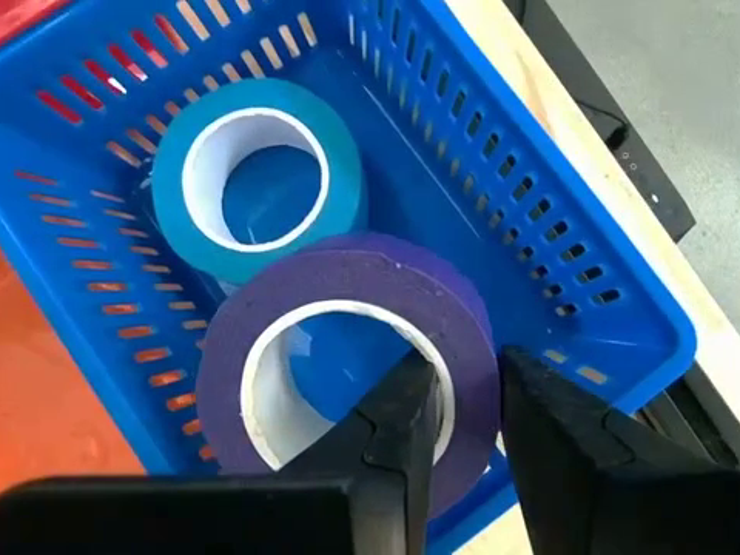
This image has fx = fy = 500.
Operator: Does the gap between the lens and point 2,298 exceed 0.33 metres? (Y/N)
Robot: N
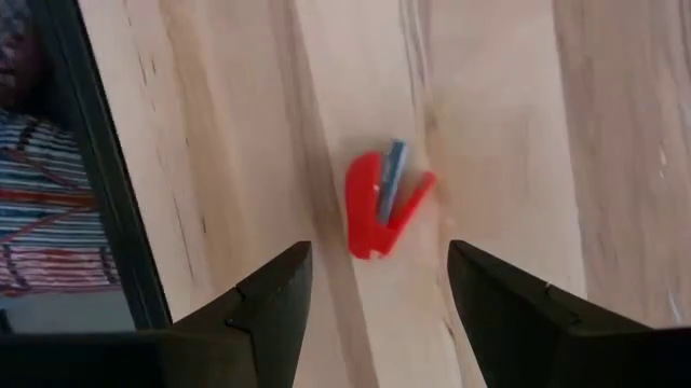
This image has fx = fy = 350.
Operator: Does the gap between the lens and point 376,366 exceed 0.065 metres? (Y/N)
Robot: Y
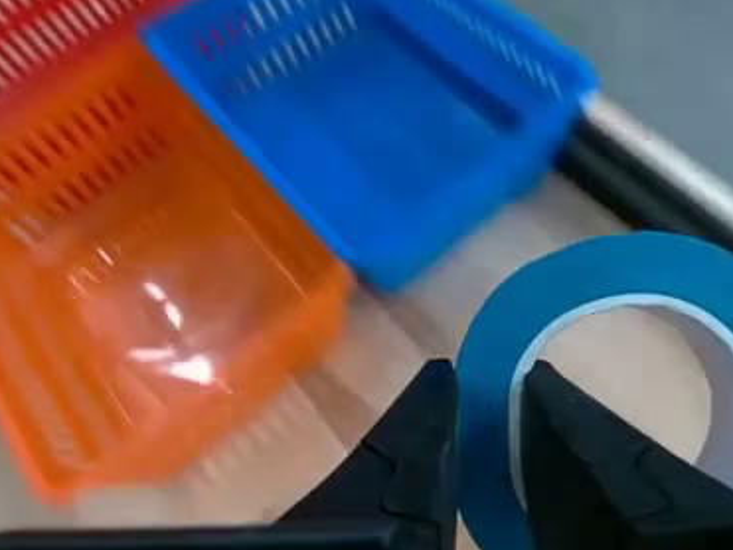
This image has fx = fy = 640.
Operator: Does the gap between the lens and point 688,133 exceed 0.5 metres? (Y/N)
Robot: Y
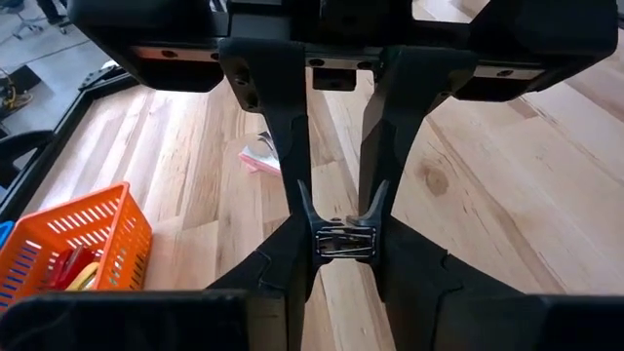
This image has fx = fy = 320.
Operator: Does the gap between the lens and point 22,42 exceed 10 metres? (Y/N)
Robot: N
